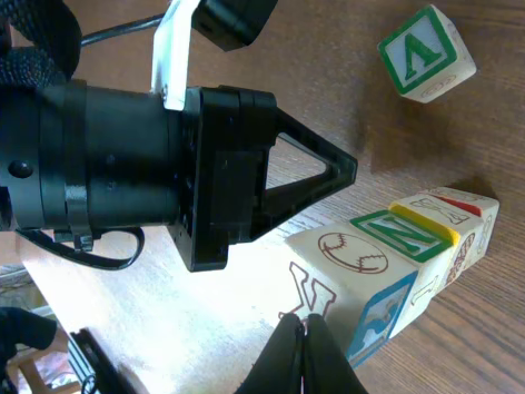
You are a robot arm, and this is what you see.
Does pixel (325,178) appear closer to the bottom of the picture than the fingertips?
No.

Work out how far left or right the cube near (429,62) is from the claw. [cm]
My estimate is 5.7 cm to the right.

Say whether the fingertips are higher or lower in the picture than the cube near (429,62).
The fingertips are lower in the picture.

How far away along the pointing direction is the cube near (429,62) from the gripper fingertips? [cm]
10.1 cm ahead.

